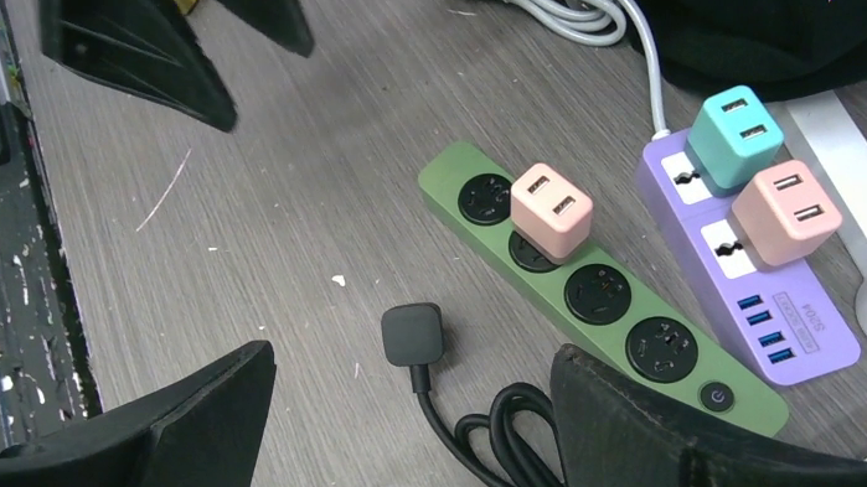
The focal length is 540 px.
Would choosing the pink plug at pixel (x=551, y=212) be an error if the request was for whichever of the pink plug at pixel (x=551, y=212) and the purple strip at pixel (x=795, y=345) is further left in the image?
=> No.
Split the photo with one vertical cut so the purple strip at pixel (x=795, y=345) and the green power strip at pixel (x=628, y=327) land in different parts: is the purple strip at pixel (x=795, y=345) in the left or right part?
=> Right.
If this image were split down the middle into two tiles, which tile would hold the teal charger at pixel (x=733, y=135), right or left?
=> Right.
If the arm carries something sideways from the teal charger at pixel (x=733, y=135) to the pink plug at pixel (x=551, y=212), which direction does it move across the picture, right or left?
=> Left.
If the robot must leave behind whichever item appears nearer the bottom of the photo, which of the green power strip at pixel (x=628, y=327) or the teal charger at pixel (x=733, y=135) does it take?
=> The teal charger.
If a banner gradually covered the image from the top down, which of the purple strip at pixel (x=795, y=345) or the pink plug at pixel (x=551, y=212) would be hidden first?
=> The pink plug.
